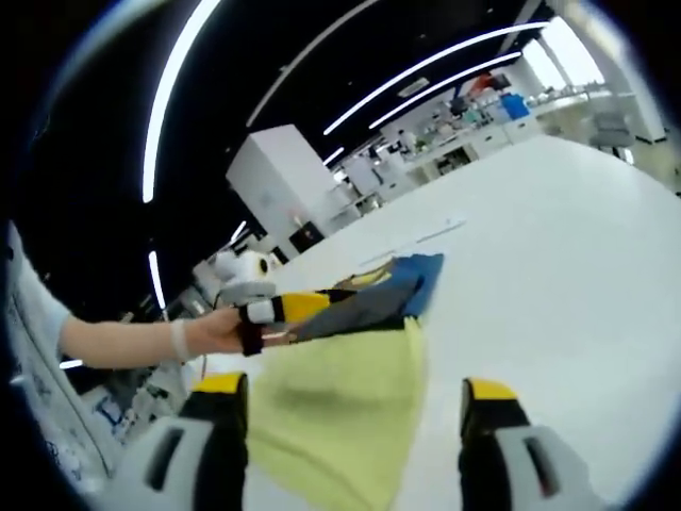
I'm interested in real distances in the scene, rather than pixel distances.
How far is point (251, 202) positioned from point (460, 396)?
3.721 meters

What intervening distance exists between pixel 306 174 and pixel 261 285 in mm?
3226

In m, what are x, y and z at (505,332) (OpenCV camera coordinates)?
(0.147, 0.056, 0.171)

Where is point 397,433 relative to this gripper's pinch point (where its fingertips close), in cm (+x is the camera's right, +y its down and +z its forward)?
(2.8, 8.3, 2.7)

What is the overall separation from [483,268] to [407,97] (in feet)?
22.988

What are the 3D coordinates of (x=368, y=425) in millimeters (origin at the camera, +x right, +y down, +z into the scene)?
(16, 146, 179)

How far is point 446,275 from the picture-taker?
0.313 metres

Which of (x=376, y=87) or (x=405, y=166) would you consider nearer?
(x=405, y=166)

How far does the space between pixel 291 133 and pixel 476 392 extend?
156.35 inches

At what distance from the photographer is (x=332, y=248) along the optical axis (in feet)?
3.375

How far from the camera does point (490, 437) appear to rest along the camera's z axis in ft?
0.163

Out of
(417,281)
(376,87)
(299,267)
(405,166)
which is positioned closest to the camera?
(417,281)

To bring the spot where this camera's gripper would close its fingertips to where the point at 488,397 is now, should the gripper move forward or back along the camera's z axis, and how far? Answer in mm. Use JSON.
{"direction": "back", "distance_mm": 56}

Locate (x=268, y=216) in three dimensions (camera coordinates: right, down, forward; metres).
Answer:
(-1.294, -0.895, 3.226)

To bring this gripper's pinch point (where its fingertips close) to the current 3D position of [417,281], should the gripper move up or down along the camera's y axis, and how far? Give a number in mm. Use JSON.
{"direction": "up", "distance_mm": 44}

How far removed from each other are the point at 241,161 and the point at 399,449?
3712 mm

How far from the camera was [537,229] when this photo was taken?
0.774ft

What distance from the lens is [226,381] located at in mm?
86

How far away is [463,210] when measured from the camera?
460mm

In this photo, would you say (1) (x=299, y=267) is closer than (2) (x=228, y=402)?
No

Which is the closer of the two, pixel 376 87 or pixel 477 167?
pixel 477 167

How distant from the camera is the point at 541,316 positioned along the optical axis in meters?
0.151

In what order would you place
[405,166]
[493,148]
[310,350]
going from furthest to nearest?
[405,166]
[493,148]
[310,350]

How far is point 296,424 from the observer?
231mm

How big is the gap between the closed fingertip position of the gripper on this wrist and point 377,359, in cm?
14.0

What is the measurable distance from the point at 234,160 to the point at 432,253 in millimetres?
3629

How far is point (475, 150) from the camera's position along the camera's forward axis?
168.1 cm
